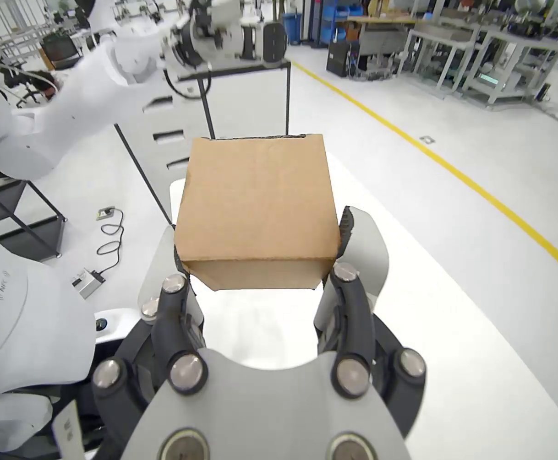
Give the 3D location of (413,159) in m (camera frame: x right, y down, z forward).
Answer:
(1.179, -0.617, 1.914)

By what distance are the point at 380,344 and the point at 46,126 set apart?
598 millimetres

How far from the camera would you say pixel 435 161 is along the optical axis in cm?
189.8

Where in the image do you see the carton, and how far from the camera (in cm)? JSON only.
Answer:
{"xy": [258, 197], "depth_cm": 11.3}

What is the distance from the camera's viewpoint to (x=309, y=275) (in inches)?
4.57

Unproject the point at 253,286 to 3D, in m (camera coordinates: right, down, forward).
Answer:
(-0.016, 0.034, 0.132)

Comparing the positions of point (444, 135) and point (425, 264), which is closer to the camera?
point (425, 264)

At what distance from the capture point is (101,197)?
5.651ft

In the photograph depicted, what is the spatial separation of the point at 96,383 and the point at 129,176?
2282 mm

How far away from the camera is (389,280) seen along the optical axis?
1.661ft

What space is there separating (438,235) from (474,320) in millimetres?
1145

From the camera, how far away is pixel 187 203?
11.1 centimetres

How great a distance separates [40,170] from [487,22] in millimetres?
4543

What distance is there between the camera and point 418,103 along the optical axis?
8.831 ft

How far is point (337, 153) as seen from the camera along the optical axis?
1.997 meters

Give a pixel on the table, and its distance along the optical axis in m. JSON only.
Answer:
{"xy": [265, 311], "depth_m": 0.466}

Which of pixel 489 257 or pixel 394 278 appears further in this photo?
pixel 489 257

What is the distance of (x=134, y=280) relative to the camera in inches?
50.07

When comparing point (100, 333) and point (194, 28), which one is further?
point (100, 333)
